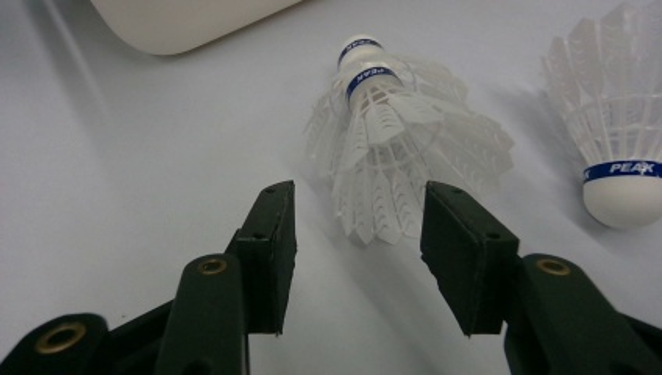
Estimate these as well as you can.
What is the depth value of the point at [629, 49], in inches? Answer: Looks like 4.9 inches.
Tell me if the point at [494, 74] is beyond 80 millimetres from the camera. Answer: Yes
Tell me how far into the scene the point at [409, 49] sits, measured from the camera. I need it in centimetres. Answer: Approximately 19.9 centimetres.
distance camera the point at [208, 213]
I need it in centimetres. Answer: Roughly 14.9 centimetres.
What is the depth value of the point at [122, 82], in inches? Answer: 7.5 inches or so.
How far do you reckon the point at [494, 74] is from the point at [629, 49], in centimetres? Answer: About 6.6 centimetres apart.
